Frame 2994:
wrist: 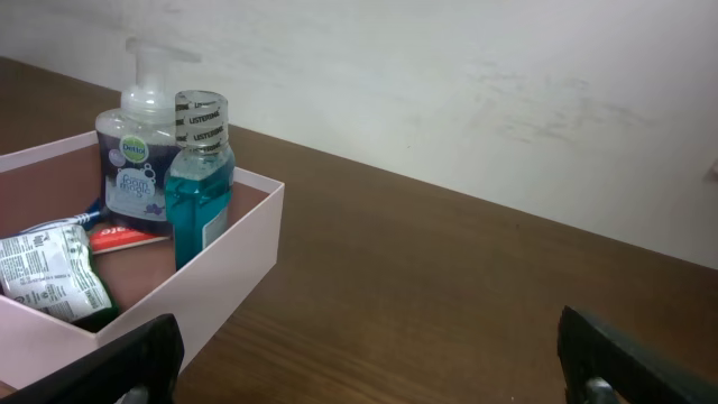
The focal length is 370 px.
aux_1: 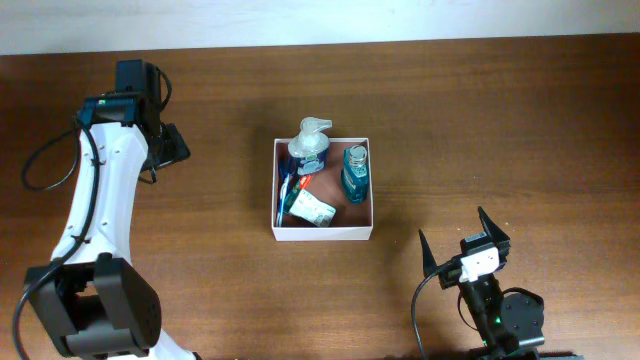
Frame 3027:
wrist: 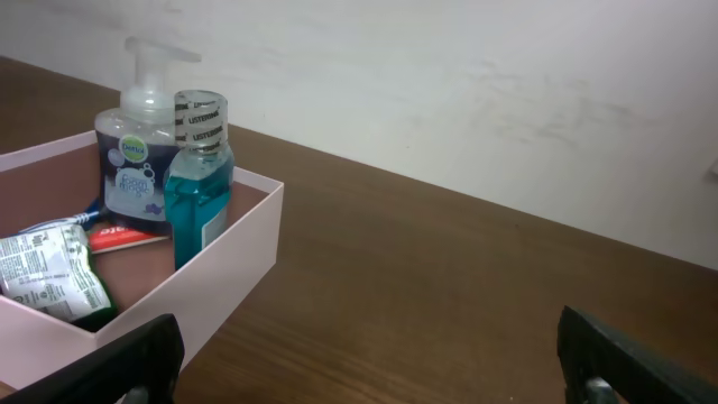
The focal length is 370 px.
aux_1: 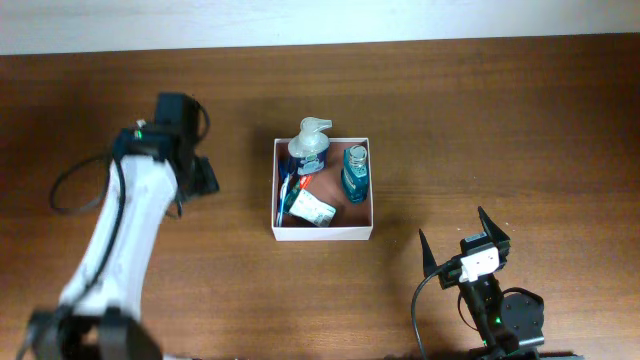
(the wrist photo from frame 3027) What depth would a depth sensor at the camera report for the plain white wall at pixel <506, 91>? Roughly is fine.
approx. 536 mm
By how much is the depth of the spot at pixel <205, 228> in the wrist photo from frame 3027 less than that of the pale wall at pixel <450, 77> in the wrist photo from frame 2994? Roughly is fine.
305 mm
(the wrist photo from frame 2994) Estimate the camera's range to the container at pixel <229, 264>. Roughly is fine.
approx. 269 mm
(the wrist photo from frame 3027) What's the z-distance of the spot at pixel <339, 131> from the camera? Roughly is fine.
approx. 635 mm
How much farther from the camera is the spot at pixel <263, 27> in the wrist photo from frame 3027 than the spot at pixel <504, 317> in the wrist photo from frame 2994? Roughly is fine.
227 mm
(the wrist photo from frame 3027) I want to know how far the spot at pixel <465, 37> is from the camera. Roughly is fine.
approx. 521 mm
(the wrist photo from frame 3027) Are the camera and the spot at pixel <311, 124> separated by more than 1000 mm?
nope
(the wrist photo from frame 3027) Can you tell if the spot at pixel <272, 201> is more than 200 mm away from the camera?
yep
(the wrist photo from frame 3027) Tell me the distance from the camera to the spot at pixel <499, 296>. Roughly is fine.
approx. 397 mm
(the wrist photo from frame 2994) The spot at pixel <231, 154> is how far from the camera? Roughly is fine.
approx. 264 mm
